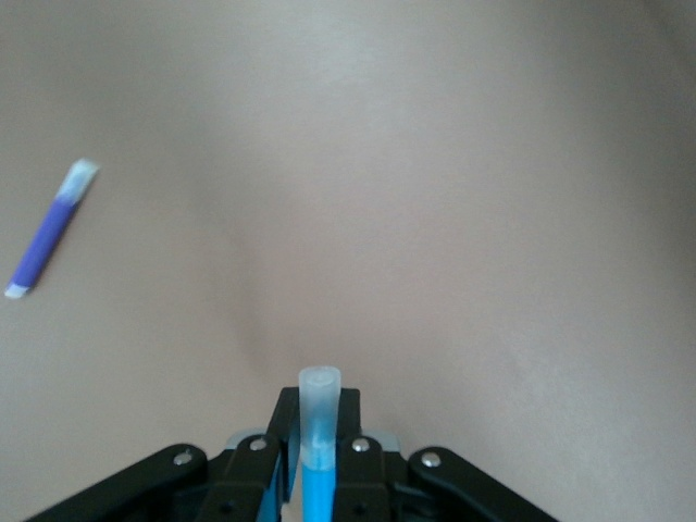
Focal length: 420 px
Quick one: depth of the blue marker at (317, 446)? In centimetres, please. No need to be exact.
15 centimetres from the camera.
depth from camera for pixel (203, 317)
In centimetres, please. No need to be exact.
Estimated at 36 centimetres.
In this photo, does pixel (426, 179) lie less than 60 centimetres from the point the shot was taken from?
Yes
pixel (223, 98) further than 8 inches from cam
Yes
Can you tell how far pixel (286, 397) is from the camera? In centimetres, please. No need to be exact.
The depth is 15 centimetres.
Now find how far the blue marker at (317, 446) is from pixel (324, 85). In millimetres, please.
They're about 283 millimetres apart.
